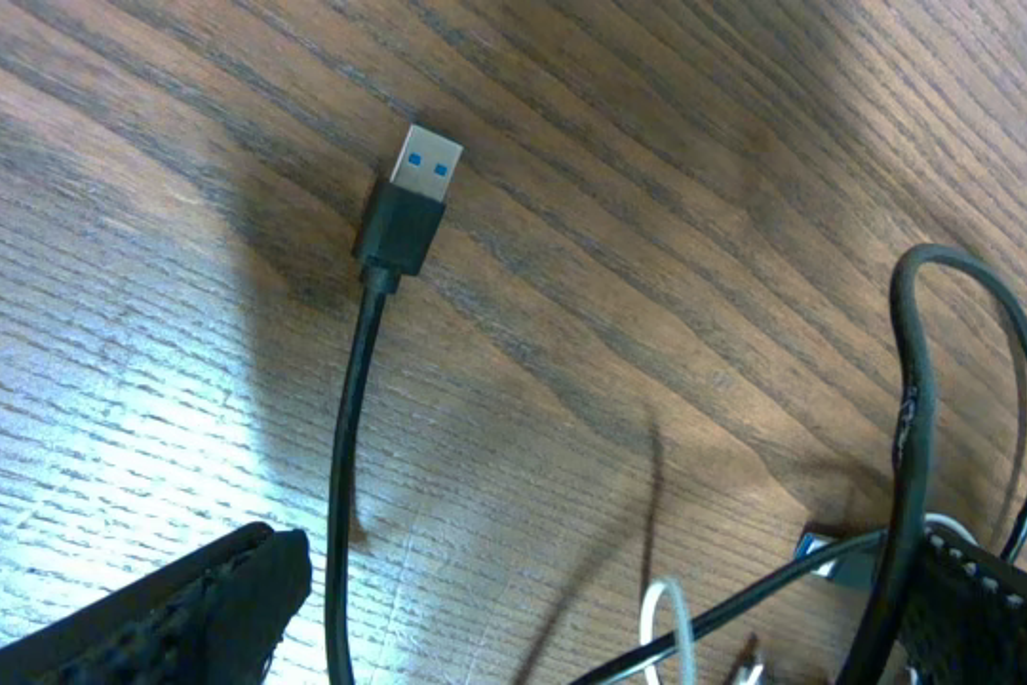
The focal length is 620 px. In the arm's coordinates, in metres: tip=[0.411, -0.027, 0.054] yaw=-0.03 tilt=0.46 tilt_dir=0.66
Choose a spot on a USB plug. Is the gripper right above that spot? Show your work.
USB plug: at (409, 200)
Going straight down, the gripper lands at: (500, 438)
Gap right in the image ~ -0.020 m
Gap up in the image ~ 0.056 m
Image right, in the arm's axes = (cos(yaw), sin(yaw)) = (cos(-0.03), sin(-0.03)) = (1.000, -0.030)
Image up, in the arm's axes = (-sin(yaw), cos(yaw)) = (0.030, 1.000)
Move = gap right * image right + gap up * image up = -0.020 * (1.000, -0.030) + 0.056 * (0.030, 1.000) = (-0.018, 0.057) m
Goal = tip + move = (0.411, -0.027) + (-0.018, 0.057) = (0.393, 0.030) m
Distance to move = sqrt((-0.018)**2 + 0.057**2) = 0.060 m
Lined up (within 0.02 m)? 0.060 >= 0.02, so no
